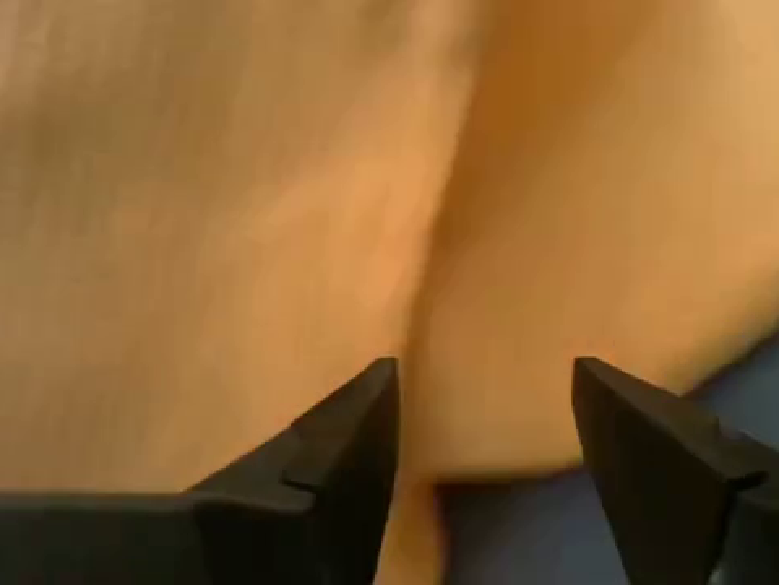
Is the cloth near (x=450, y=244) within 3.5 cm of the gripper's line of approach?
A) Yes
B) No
A
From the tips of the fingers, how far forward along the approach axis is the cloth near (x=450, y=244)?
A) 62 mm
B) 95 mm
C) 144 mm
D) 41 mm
A
